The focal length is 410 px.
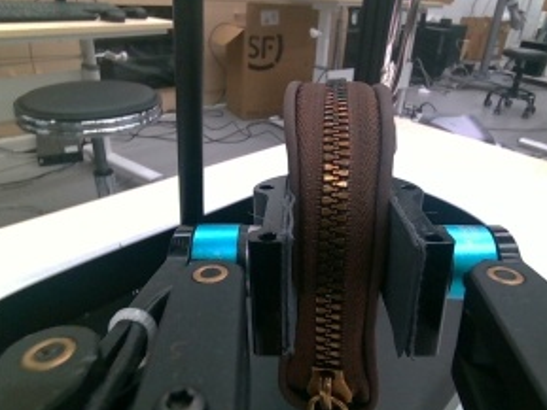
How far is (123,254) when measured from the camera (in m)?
0.206

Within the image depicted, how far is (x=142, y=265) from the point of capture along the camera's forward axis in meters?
0.215

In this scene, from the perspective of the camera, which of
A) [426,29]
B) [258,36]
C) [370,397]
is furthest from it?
[426,29]

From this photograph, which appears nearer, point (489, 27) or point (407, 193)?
point (407, 193)

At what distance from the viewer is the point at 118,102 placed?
37.57 inches

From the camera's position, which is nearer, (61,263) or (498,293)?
(498,293)

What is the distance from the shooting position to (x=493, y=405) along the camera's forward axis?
0.063m

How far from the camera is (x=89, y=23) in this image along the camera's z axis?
1.277 metres

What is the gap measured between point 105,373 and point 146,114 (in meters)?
0.981

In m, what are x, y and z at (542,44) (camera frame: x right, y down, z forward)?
(2.236, -1.340, 3.273)

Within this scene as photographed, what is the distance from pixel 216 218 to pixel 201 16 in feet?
0.354

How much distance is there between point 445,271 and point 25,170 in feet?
6.765

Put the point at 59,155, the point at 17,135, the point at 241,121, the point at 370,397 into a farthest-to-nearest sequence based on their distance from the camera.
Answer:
the point at 241,121
the point at 17,135
the point at 59,155
the point at 370,397

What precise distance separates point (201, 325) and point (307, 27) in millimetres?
2548

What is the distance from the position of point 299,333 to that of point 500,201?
0.995ft

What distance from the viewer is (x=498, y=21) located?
3.449 m

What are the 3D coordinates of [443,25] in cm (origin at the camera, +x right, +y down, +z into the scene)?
(143.5, -151.4, 337.6)

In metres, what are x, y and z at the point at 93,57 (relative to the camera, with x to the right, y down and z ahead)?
(-0.693, -0.571, 1.637)

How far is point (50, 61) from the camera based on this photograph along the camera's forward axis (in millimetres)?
2021

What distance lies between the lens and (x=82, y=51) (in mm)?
1619

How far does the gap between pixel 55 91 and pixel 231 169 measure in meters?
0.812

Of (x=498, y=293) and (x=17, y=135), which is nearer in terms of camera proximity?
(x=498, y=293)

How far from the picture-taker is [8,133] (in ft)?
6.732
